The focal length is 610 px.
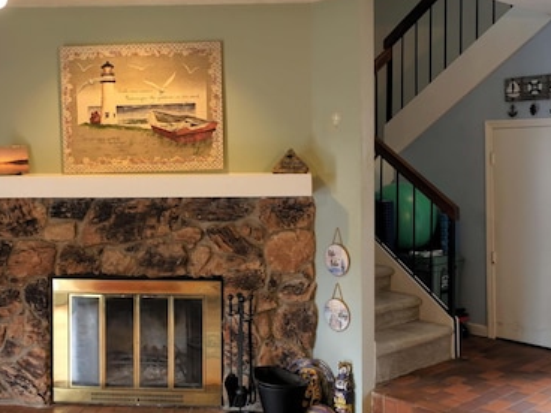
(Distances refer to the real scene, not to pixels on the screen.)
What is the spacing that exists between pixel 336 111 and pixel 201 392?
1827 mm

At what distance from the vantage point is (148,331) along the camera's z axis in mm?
3721

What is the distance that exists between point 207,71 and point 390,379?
2.10 metres

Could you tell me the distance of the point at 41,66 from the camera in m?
3.55

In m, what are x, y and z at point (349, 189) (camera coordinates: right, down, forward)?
(0.41, -0.10, 3.48)

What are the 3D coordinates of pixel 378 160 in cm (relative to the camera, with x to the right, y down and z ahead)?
(85, -39, 516)

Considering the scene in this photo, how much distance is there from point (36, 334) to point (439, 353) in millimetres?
2503

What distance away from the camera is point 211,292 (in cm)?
366

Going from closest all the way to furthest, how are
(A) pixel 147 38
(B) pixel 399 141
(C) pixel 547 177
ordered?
(A) pixel 147 38 → (C) pixel 547 177 → (B) pixel 399 141

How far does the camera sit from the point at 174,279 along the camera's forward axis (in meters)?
3.64

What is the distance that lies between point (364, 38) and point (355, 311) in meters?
1.52

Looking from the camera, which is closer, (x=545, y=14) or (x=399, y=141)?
(x=545, y=14)

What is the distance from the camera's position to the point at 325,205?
3.60 metres

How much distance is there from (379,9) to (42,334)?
453 centimetres

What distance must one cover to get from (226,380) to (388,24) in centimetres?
410

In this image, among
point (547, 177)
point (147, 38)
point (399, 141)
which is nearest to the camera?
point (147, 38)

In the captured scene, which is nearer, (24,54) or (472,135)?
(24,54)

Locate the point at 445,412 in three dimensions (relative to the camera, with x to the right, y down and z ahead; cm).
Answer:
(86, 104, 327)

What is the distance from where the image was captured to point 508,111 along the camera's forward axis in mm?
4518

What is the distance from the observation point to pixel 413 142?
511 centimetres

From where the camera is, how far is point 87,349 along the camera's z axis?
3.72 metres

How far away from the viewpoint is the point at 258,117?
3.59 metres

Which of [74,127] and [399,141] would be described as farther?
[399,141]
